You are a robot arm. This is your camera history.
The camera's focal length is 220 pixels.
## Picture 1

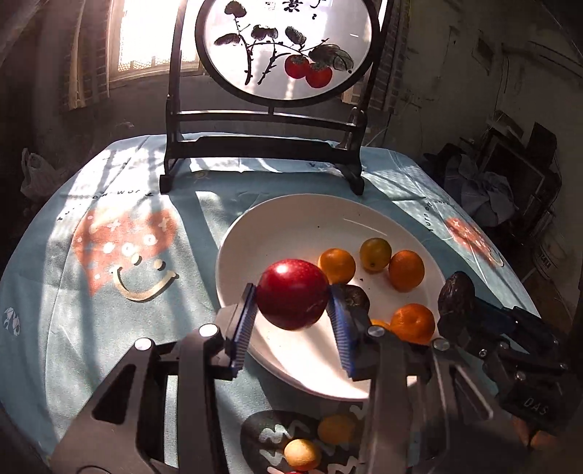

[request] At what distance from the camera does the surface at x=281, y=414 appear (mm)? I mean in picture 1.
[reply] 129
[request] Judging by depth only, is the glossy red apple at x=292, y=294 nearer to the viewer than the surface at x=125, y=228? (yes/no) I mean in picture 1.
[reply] yes
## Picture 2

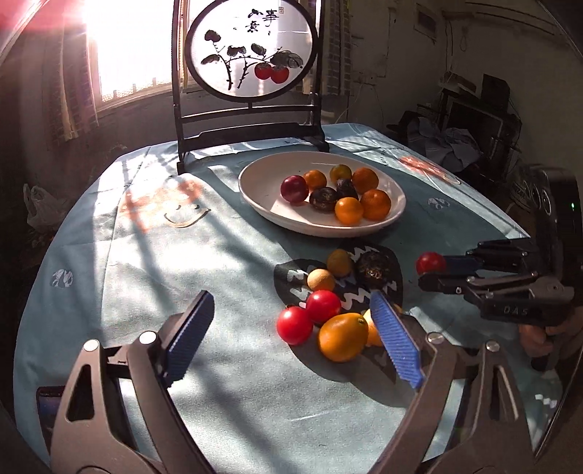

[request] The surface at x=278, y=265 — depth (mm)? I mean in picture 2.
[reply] 235
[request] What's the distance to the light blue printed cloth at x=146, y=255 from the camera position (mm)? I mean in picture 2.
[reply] 233
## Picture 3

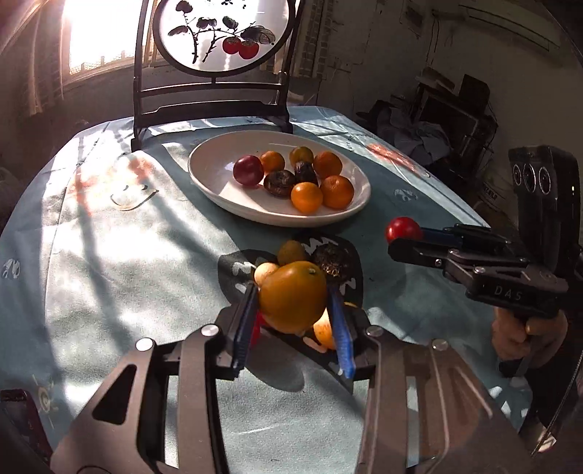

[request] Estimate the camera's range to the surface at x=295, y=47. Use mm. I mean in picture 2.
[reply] 386
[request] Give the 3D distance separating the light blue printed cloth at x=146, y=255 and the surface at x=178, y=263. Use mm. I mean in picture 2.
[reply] 50
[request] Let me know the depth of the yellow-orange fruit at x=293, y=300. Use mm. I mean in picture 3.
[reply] 106
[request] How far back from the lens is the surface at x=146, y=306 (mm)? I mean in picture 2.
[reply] 183
